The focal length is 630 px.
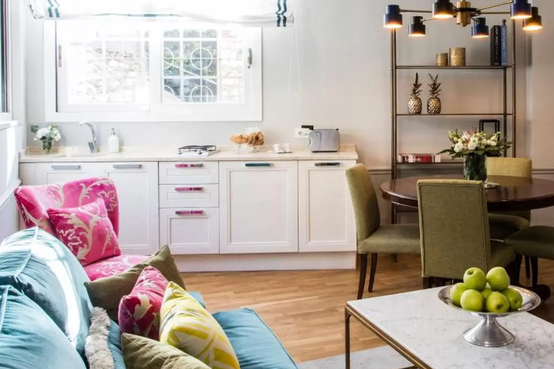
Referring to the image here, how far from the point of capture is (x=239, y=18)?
4.94 m

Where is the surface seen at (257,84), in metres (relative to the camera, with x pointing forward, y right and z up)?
(5.11, -0.15, 0.80)

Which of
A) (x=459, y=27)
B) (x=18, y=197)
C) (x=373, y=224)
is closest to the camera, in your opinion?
(x=18, y=197)

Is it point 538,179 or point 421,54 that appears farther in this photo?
point 421,54

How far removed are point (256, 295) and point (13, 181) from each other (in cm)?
167

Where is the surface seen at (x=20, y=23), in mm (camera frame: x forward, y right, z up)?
(4741, -1820, 1158)

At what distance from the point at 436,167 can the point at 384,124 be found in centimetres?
56

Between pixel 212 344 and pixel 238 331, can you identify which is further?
pixel 238 331

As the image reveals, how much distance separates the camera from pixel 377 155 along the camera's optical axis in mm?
5164

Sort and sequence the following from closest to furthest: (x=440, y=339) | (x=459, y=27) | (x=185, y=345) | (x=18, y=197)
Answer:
1. (x=185, y=345)
2. (x=440, y=339)
3. (x=18, y=197)
4. (x=459, y=27)

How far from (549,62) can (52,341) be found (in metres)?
4.67

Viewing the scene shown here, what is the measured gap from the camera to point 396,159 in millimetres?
5018

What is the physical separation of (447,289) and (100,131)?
11.7 feet

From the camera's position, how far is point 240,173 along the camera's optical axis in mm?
4753

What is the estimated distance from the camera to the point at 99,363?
5.18ft

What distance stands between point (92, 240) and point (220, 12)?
256cm

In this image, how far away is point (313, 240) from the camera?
480 cm

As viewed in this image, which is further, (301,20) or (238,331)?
(301,20)

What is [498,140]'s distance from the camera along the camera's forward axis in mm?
3807

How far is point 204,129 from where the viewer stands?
514 cm

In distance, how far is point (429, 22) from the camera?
5.02 meters

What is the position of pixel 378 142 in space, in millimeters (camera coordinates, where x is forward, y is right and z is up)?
(5148, 842, 342)

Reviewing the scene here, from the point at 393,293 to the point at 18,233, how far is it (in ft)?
8.62
